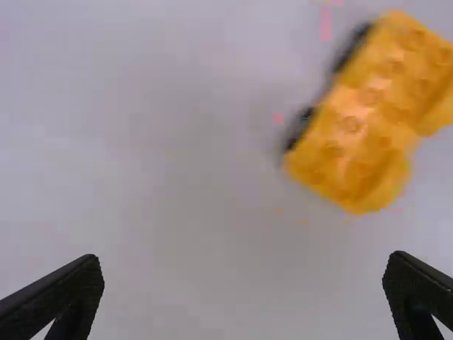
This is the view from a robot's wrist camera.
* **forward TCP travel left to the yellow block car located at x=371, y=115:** 7.2 cm
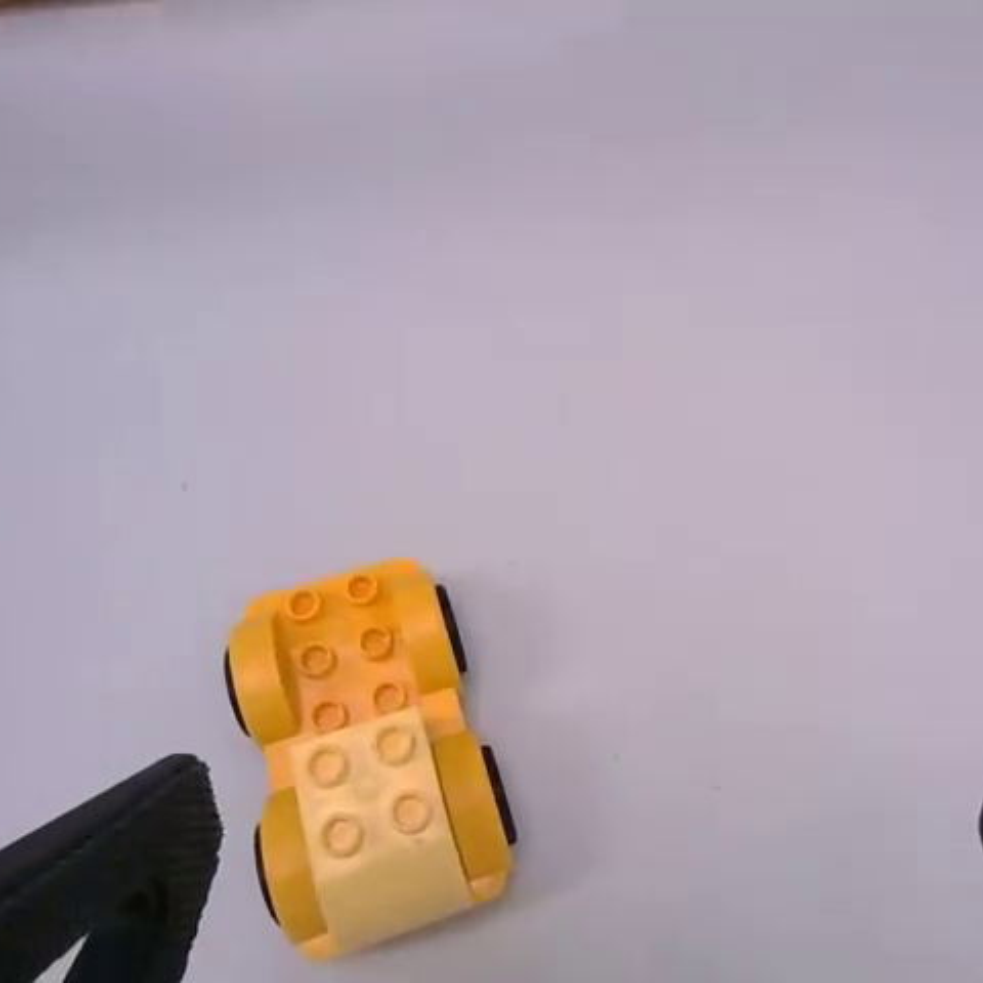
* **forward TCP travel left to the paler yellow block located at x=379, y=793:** 6.7 cm
